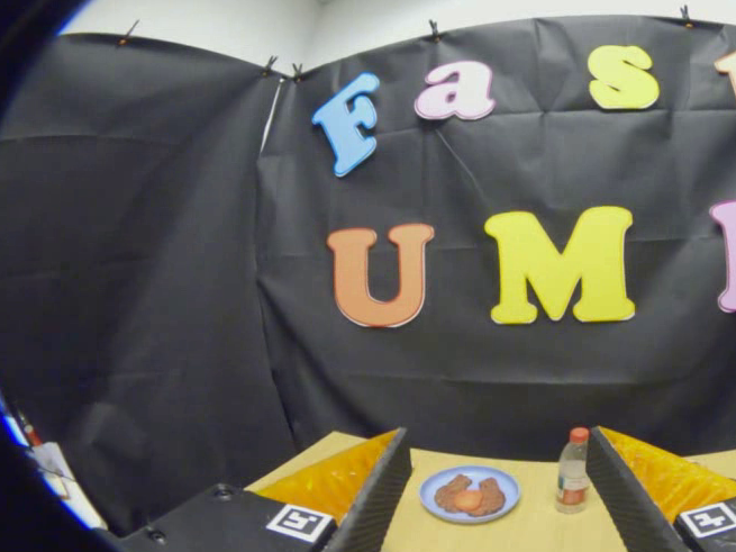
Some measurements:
<question>Say which is more distant from the camera: the small bottle at (573, 472) or the blue plate at (470, 494).</question>
<answer>The blue plate</answer>
<question>How far is the blue plate at (470, 494) from pixel (239, 147)? I need it in cm.</question>
<answer>Approx. 131.6 cm</answer>
<question>Order pixel (663, 132) and pixel (283, 459) by distance to the camera: which is closest?</question>
<answer>Pixel (663, 132)</answer>
<question>I'd like the distance from the camera to pixel (656, 244). I need it in cm.</question>
<answer>Approx. 62.1 cm</answer>
<question>Pixel (273, 458) is how far from the camera? I need it in cm.</question>
<answer>Approx. 106.9 cm</answer>
<question>Find the distance between pixel (239, 147) and the camera. I need it in cm.</question>
<answer>Approx. 114.9 cm</answer>
<question>Work out how far pixel (488, 224) is from the camera's viewpoint. I need it in cm.</question>
<answer>Approx. 85.4 cm</answer>
<question>Say whether pixel (663, 231) is located less than 20 cm from the camera that shot this.</question>
<answer>No</answer>
